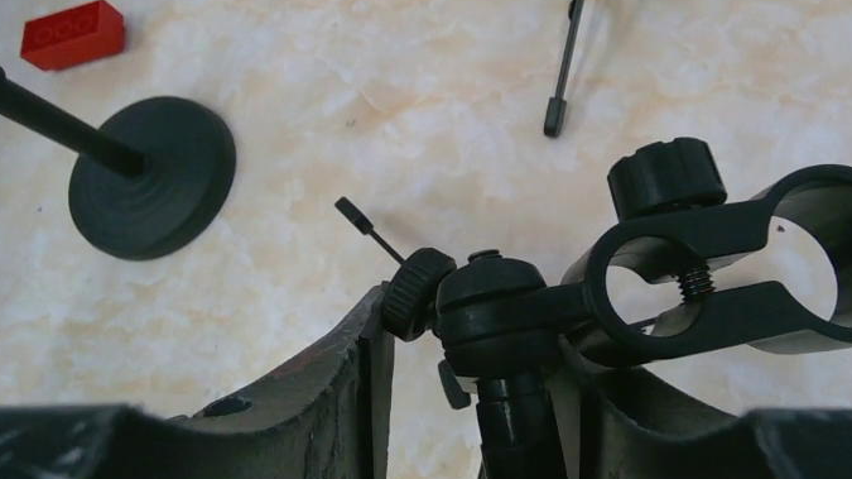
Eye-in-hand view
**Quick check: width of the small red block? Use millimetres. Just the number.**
39

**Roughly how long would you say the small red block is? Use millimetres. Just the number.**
71

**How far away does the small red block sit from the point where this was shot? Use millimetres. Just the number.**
381

